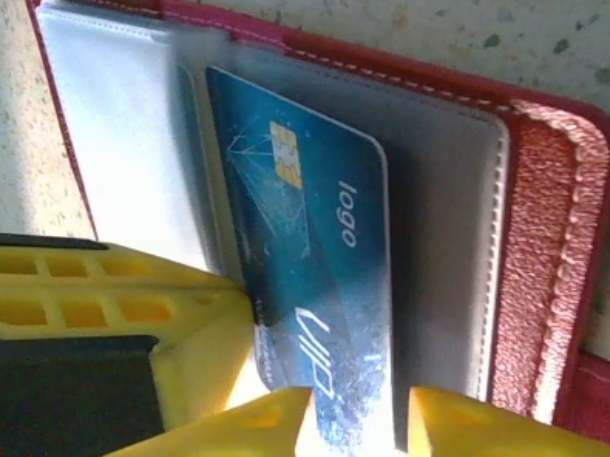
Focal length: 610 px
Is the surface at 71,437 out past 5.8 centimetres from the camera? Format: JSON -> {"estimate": true}
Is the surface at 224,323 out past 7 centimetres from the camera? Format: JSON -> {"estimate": true}
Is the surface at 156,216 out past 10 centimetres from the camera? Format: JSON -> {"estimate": true}
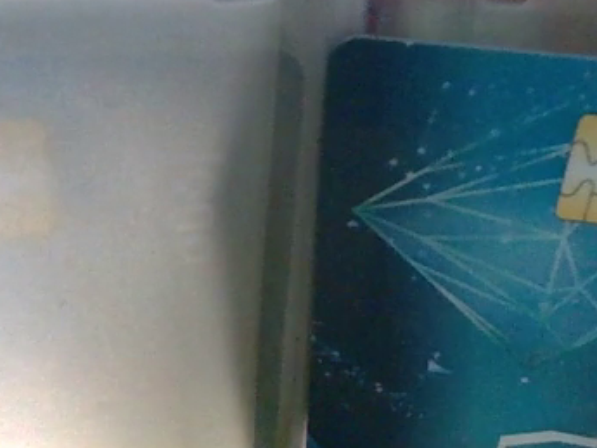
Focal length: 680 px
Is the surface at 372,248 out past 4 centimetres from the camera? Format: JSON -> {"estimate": true}
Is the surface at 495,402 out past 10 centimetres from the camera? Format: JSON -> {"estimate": false}
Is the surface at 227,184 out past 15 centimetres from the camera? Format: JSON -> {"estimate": false}
